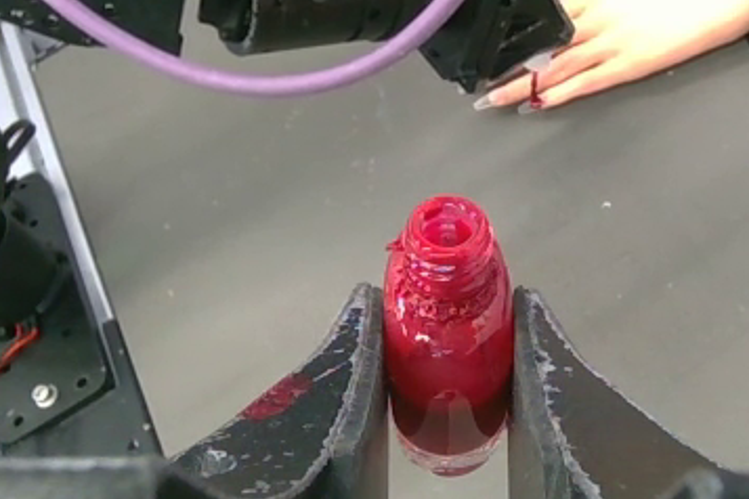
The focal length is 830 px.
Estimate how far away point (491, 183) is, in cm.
51.0
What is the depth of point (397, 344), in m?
0.126
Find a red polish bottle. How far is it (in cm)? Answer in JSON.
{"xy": [445, 292], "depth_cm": 11.8}
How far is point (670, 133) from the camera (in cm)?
50.3
